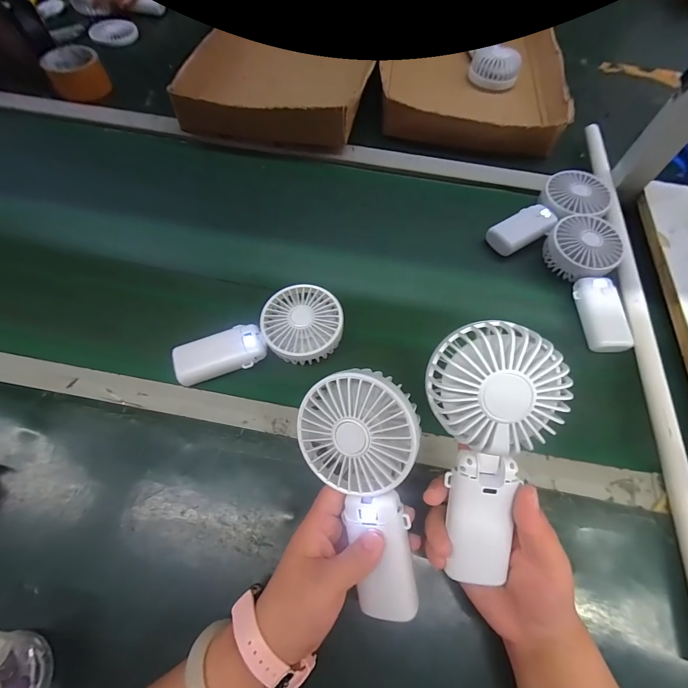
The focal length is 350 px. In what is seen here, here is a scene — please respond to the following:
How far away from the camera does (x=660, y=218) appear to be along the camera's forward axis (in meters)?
0.475

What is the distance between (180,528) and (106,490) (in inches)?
3.08

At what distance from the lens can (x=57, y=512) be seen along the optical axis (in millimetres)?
308

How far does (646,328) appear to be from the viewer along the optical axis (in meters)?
0.399

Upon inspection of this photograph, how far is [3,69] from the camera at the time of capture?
0.631 meters

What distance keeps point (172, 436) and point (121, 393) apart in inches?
3.04

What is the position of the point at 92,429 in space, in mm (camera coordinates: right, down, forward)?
(-244, 83, 340)

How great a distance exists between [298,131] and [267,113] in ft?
0.160

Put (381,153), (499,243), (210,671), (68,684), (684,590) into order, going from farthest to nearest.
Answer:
(381,153)
(499,243)
(684,590)
(68,684)
(210,671)

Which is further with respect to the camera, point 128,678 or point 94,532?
point 94,532

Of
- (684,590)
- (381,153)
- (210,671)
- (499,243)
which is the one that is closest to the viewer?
(210,671)

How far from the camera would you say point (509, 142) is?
1.780 ft

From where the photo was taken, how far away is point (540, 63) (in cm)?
65.8

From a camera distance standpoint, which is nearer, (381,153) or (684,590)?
(684,590)

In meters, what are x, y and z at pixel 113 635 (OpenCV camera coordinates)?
(-0.185, 0.233, 0.280)

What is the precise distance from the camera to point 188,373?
367mm

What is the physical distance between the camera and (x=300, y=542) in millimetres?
252

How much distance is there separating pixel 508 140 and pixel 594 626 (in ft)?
1.984

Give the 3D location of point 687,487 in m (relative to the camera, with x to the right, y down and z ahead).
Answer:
(0.315, 0.131, 0.321)

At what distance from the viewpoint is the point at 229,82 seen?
22.18 inches

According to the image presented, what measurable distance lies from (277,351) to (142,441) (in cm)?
15.5

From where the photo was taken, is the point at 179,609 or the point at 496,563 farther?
the point at 179,609

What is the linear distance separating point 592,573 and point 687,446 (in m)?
0.163
